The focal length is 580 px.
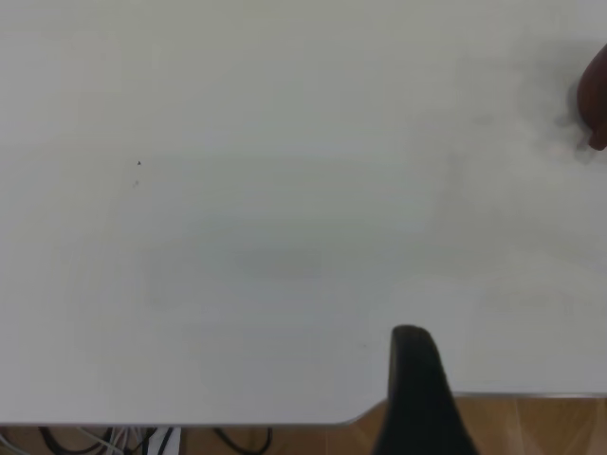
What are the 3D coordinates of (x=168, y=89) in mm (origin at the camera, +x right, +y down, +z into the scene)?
(-142, -146, 586)

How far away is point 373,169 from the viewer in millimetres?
552

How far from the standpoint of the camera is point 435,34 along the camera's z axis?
2.058ft

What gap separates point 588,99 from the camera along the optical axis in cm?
56.0

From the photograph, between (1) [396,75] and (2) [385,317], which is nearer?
(2) [385,317]

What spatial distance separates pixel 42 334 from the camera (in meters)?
0.478

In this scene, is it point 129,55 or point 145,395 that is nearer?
point 145,395

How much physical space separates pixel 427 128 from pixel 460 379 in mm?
246

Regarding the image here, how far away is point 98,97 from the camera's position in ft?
1.900

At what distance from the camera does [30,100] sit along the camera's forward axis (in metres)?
0.576

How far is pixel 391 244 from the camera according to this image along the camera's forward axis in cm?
51.8

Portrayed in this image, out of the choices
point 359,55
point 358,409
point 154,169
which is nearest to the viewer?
point 358,409

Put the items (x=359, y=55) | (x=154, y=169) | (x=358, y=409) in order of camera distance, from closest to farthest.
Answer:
(x=358, y=409) → (x=154, y=169) → (x=359, y=55)

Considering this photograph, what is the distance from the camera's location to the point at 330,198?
53.8 cm

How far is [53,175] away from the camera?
0.541 m

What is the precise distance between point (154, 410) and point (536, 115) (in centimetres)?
44.9

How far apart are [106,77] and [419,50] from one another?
1.061ft

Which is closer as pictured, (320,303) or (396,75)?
(320,303)

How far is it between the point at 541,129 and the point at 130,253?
1.336 ft

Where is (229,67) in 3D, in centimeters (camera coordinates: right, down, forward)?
(-8.3, -17.2, 60.0)

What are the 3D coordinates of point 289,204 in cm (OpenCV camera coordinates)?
(-1.9, -2.8, 53.4)

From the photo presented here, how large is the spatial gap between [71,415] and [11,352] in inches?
2.96

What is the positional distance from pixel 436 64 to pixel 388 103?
0.074 meters
